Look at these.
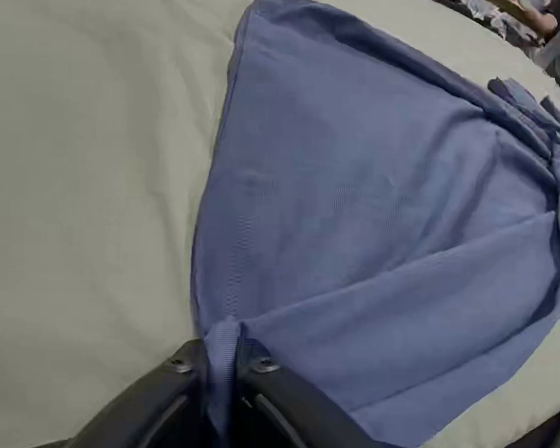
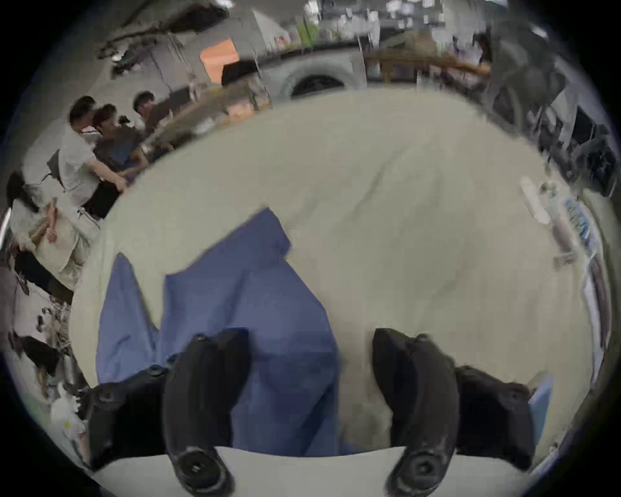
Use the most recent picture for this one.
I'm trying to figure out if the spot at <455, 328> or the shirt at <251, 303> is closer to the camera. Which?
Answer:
spot at <455, 328>
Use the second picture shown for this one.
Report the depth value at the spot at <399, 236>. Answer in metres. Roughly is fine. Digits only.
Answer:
0.16
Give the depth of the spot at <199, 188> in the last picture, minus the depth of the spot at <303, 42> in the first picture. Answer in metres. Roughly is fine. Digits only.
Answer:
0.06
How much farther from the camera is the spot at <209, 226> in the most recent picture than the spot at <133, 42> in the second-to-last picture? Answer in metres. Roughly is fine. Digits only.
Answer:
0.04
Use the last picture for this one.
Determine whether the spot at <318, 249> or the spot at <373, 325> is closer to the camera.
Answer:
spot at <373, 325>
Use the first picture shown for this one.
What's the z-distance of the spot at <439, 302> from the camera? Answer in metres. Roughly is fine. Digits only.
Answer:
0.18
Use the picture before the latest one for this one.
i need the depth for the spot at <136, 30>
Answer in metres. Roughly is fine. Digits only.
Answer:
0.21
